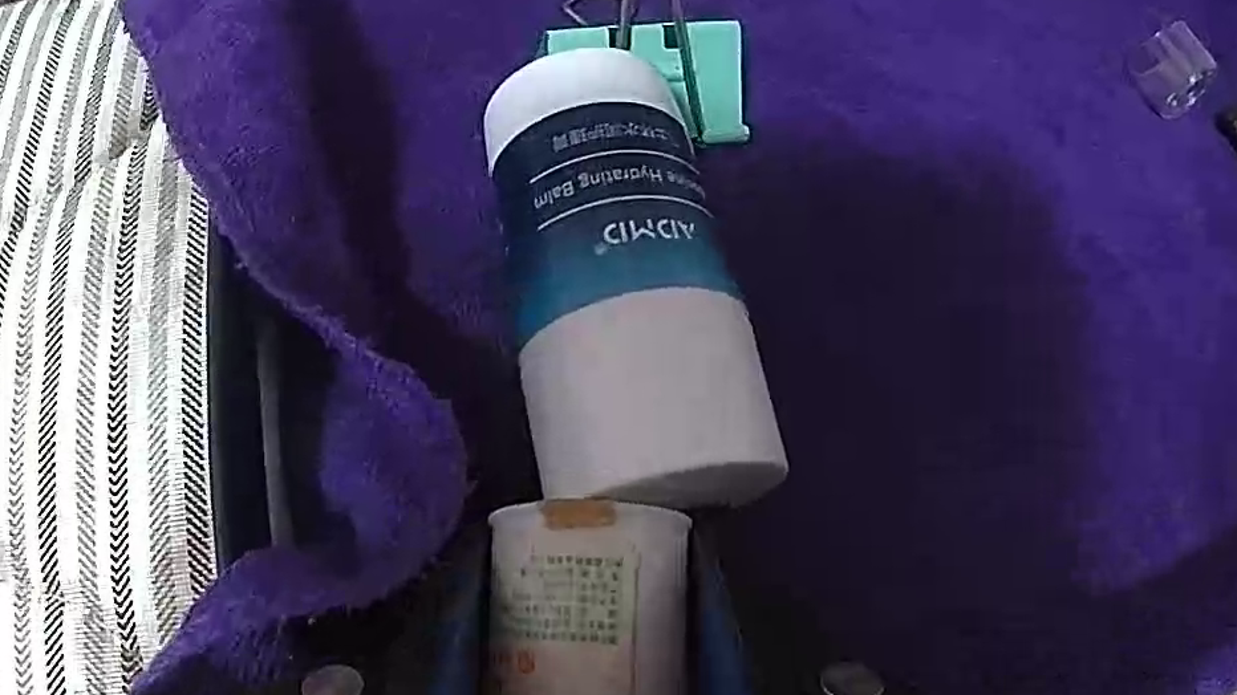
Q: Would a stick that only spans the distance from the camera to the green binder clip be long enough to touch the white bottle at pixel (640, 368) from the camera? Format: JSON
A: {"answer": "yes"}
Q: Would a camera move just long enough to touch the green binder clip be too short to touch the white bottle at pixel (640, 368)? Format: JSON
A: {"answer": "no"}
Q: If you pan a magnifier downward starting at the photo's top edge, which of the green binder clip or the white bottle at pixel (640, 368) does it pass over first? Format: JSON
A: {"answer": "the green binder clip"}
